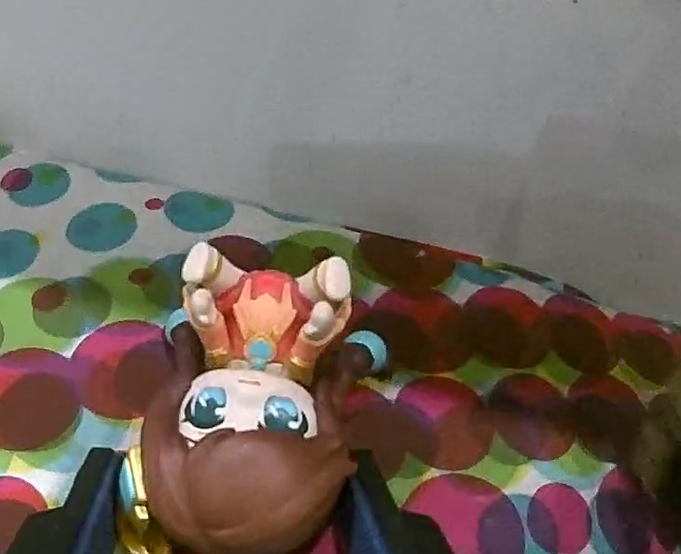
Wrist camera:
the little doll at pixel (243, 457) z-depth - 10 cm
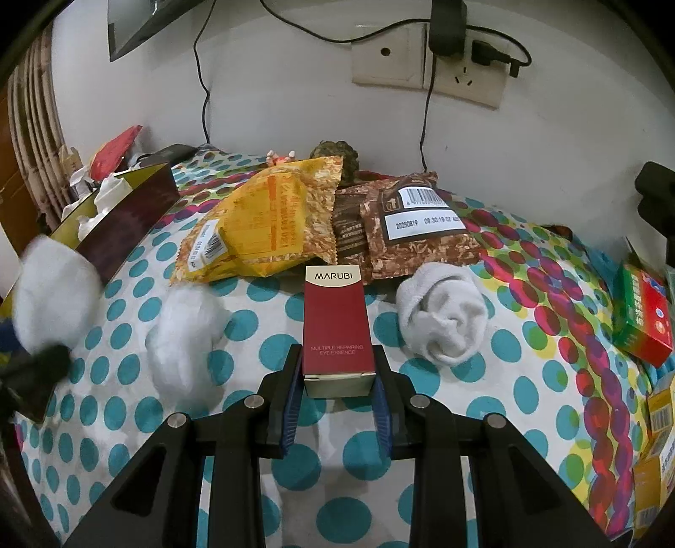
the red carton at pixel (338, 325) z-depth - 11 cm
